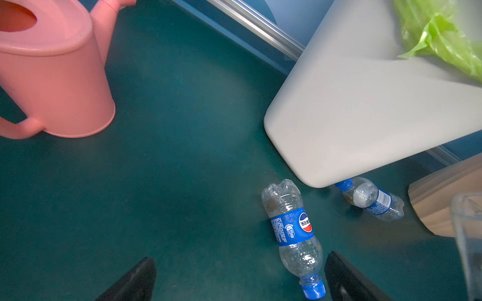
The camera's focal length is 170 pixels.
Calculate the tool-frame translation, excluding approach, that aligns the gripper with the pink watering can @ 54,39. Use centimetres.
15.4 centimetres to the left; 11.4 centimetres up
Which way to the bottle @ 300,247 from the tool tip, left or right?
right
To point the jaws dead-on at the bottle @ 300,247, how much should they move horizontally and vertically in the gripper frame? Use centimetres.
9.0 centimetres to the right; 11.3 centimetres down
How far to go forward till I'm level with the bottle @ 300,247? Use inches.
4.0 inches
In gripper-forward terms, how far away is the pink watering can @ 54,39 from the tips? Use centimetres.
11.5 centimetres
